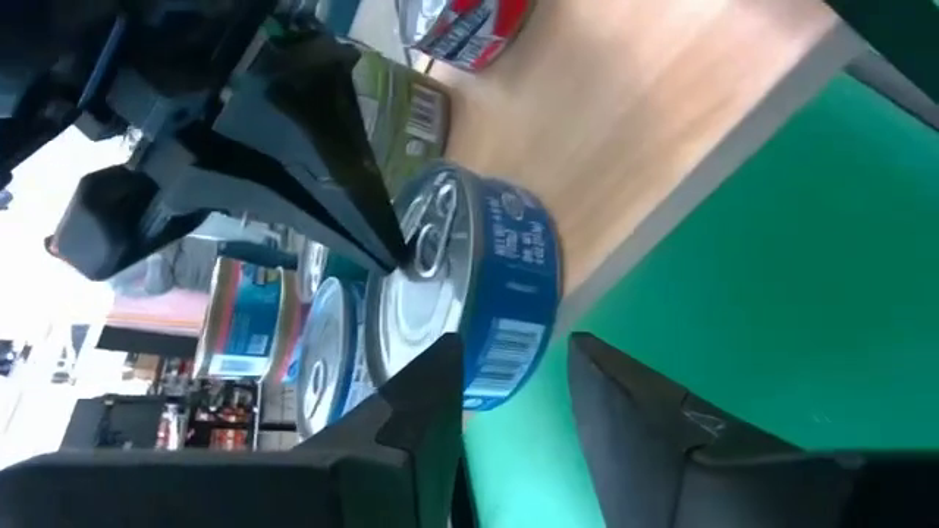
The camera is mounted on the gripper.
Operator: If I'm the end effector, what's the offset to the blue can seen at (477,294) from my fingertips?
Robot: Left 9 mm, up 1 mm, forward 31 mm
